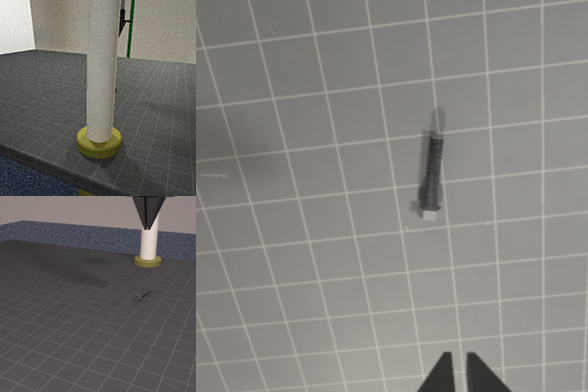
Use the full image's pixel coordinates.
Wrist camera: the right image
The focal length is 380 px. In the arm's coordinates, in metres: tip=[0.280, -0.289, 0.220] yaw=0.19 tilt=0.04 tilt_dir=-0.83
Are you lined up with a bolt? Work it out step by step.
Bolt: pixel (432, 180)
Where the gripper would land: (439, 194)
Gap right in the image ~ -0.005 m
Gap up in the image ~ 0.014 m
Image right, in the arm's axes = (cos(yaw), sin(yaw)) = (cos(0.19), sin(0.19)) = (0.982, 0.189)
Image up, in the arm's axes = (-sin(yaw), cos(yaw)) = (-0.189, 0.982)
Move = gap right * image right + gap up * image up = -0.005 * (0.982, 0.189) + 0.014 * (-0.189, 0.982) = (-0.008, 0.013) m
Goal = tip + move = (0.280, -0.289) + (-0.008, 0.013) = (0.272, -0.276) m
Length of the move = sqrt((-0.008)**2 + 0.013**2) = 0.015 m
Lined up (within 0.02 m)? 0.015 < 0.02, so yes
